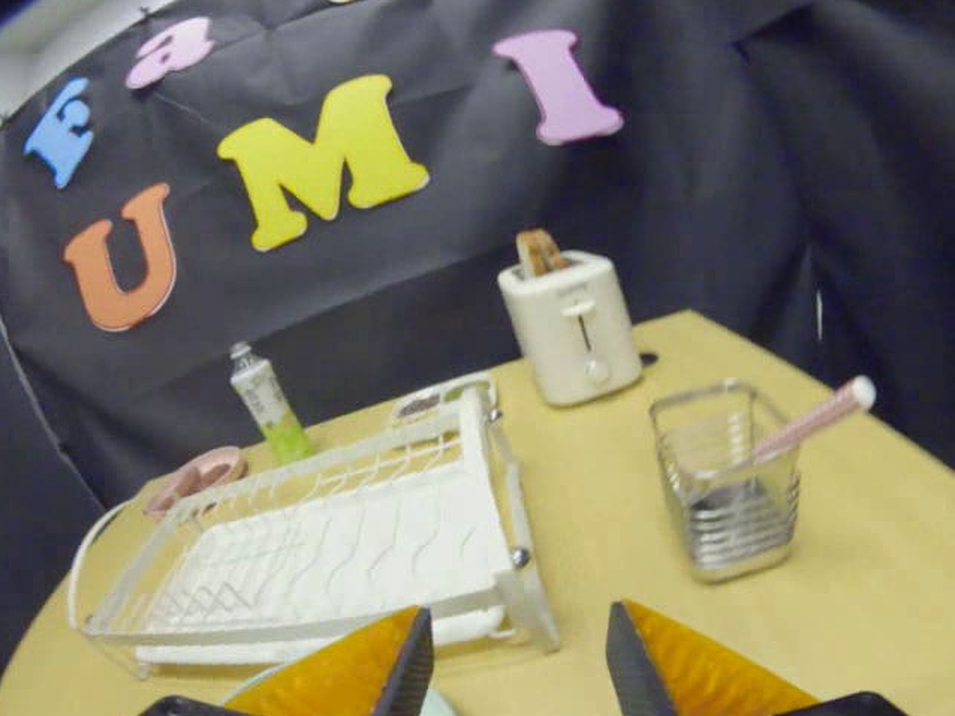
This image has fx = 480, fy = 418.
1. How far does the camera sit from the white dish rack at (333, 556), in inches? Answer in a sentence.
The white dish rack at (333, 556) lies at roughly 15.5 inches from the camera.
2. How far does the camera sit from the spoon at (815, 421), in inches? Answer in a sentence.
The spoon at (815, 421) lies at roughly 7.8 inches from the camera.
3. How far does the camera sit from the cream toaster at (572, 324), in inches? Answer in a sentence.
The cream toaster at (572, 324) lies at roughly 20.2 inches from the camera.
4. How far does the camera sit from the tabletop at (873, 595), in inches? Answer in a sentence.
The tabletop at (873, 595) lies at roughly 8.3 inches from the camera.
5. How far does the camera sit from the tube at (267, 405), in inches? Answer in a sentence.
The tube at (267, 405) lies at roughly 23.5 inches from the camera.
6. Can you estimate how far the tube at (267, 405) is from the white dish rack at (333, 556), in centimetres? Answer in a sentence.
The distance of the white dish rack at (333, 556) from the tube at (267, 405) is about 32.1 centimetres.
